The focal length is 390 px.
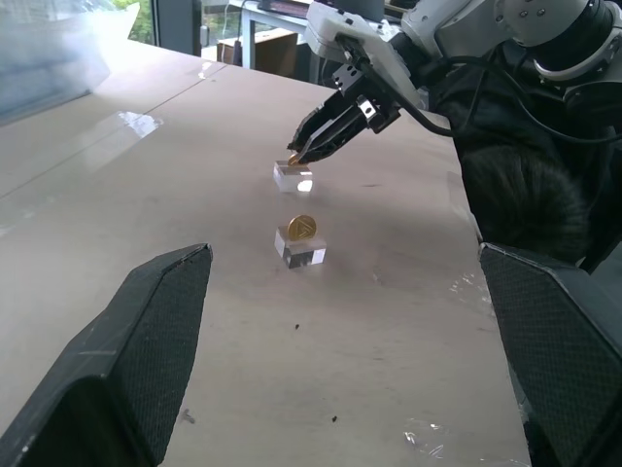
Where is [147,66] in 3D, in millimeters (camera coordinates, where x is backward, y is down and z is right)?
(-567, -240, -246)

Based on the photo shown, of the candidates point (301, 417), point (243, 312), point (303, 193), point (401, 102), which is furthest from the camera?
point (303, 193)

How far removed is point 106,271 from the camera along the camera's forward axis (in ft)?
0.780

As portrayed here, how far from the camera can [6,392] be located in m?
0.168

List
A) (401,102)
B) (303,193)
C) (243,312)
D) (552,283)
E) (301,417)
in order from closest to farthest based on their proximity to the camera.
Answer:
(552,283)
(301,417)
(243,312)
(401,102)
(303,193)

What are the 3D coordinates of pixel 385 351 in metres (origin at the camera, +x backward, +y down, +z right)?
(-0.223, 0.072, 0.042)

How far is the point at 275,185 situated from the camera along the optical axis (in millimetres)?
356

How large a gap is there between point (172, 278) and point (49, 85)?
43.9cm

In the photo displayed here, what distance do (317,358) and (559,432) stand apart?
0.503 ft

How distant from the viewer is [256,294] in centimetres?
24.3

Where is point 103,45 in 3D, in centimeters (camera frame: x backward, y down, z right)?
(-43.8, -21.0, -24.0)

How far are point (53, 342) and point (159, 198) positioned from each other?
0.479ft

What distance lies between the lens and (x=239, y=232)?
29.3cm

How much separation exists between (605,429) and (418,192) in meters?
0.345

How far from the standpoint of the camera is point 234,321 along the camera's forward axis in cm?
22.2

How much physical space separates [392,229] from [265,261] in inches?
4.67

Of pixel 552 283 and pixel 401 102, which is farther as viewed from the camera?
pixel 401 102

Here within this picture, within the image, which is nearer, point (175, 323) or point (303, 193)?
point (175, 323)

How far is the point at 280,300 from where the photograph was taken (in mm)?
243

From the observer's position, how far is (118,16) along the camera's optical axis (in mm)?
425

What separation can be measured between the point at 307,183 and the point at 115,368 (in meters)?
0.306

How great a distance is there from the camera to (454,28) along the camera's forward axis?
0.920 feet

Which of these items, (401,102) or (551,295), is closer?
(551,295)
